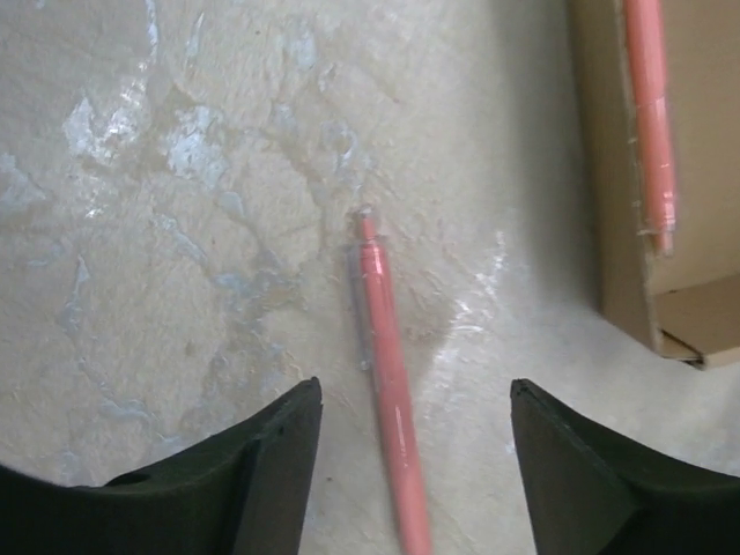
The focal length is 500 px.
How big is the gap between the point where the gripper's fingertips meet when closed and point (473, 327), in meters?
0.047

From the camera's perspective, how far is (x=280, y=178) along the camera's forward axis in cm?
16.8

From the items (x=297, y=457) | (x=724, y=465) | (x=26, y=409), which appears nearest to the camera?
(x=297, y=457)

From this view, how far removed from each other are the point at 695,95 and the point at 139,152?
0.650ft

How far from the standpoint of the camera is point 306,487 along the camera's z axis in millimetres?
123

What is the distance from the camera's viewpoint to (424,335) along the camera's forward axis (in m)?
0.184

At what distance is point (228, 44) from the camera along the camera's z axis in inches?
6.26

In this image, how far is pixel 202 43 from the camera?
158mm

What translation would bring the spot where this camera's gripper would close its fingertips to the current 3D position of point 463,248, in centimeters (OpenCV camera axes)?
(2.0, -3.9, 3.2)

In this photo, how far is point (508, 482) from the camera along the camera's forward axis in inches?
7.87

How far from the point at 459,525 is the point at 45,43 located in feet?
0.713

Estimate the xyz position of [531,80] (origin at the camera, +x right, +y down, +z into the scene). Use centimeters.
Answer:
(5.7, -6.9, 17.2)

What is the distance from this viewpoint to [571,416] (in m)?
0.102

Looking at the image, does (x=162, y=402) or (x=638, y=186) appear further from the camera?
(x=162, y=402)

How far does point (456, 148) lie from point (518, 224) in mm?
36

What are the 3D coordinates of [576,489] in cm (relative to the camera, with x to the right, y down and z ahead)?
(3.5, 3.6, 8.0)

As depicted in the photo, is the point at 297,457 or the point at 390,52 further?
the point at 390,52

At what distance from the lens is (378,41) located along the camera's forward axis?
0.538 ft

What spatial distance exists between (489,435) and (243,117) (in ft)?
0.479

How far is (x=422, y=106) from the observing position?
16.9 cm

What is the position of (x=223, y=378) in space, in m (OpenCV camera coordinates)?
(-0.050, 0.035, 0.178)

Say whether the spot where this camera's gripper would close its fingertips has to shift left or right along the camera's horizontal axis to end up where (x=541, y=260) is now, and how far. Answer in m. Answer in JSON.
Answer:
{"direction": "right", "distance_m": 0.051}

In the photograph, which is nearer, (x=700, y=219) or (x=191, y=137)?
(x=191, y=137)

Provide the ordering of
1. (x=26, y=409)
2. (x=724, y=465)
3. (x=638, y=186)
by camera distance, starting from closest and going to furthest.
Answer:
(x=638, y=186)
(x=26, y=409)
(x=724, y=465)

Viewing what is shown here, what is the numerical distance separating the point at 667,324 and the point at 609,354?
3.4cm

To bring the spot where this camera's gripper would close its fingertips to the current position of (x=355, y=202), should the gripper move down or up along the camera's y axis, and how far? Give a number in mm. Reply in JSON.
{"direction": "up", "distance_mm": 53}

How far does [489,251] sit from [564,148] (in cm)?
4.7
